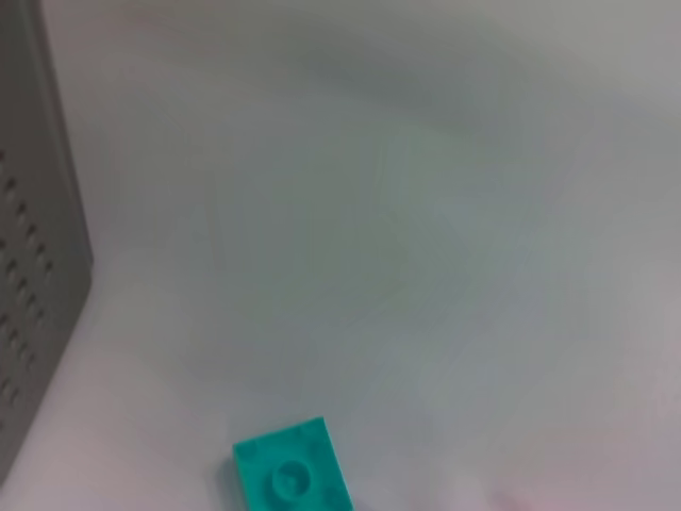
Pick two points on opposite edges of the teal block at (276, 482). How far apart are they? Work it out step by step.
True size: about 3.2 cm
Endpoints: (242, 493), (338, 463)
Apparent size = sqrt((338 - 242)^2 + (493 - 463)^2) = 101 px
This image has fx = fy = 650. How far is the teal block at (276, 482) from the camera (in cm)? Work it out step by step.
Distance = focal length * true size / apparent size = 650 * 3.2 / 101 = 20.6 cm
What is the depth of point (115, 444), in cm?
21.5
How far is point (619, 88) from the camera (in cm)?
33.5
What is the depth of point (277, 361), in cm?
23.8
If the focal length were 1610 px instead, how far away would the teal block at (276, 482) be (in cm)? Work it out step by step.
Distance = focal length * true size / apparent size = 1610 * 3.2 / 101 = 51.0 cm
